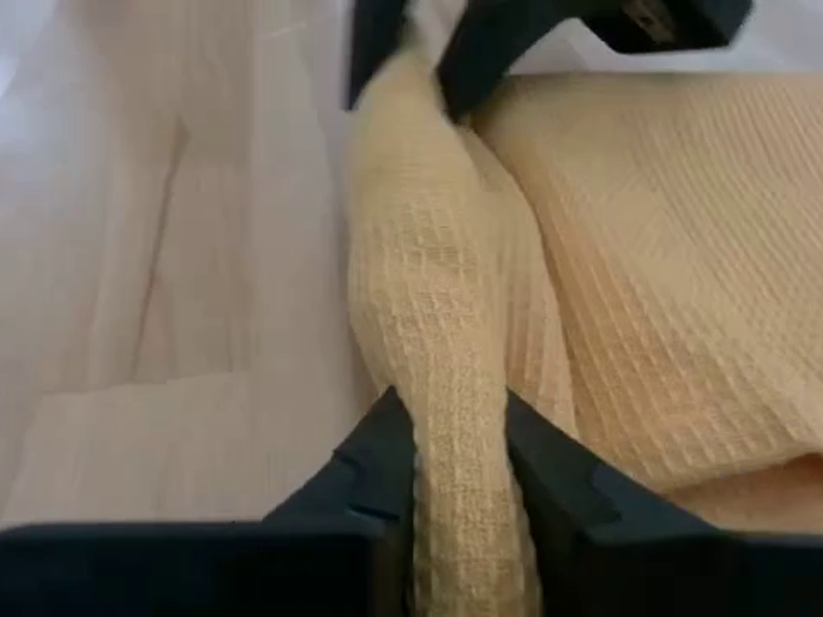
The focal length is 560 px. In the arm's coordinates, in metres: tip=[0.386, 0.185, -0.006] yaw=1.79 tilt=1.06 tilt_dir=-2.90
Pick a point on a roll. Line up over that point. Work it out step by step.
Roll: pixel (434, 309)
Spot straight below the gripper: (455, 407)
Error right in the picture ≈ -0.004 m
Error up in the picture ≈ 0.007 m
Picture right, in the arm's axes = (cos(yaw), sin(yaw)) = (cos(1.79), sin(1.79)) = (-0.217, 0.976)
Picture up, in the arm's axes = (-sin(yaw), cos(yaw)) = (-0.976, -0.217)
Move = error right · picture right + error up · picture up = -0.004 · (-0.217, 0.976) + 0.007 · (-0.976, -0.217) = (-0.006, -0.005) m
Target = tip + move = (0.386, 0.185) + (-0.006, -0.005) = (0.380, 0.180) m
Distance to move = √((-0.006)² + (-0.005)²) = 0.008 m
Lined up before the move (within 0.02 m)? 0.008 < 0.02, so yes
